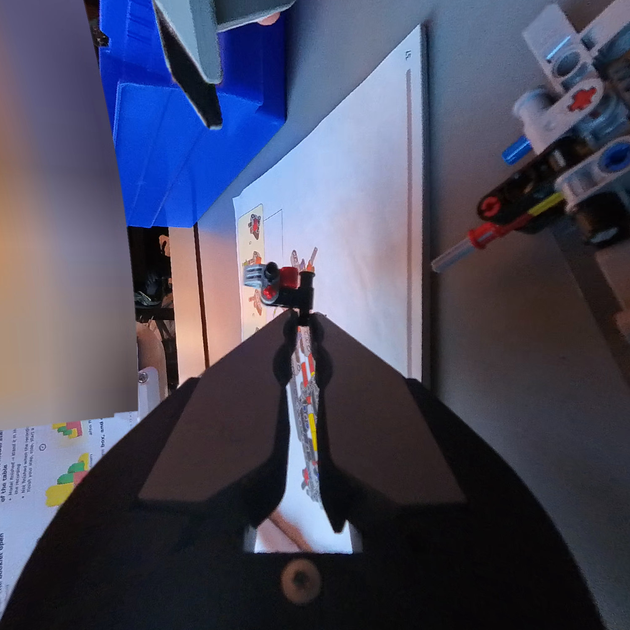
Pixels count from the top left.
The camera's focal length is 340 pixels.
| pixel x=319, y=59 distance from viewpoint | 21.1 cm |
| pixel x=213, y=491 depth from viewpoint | 6.2 cm |
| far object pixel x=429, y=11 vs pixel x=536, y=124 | pixel x=429, y=11 |
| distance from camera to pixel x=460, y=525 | 5.8 cm |
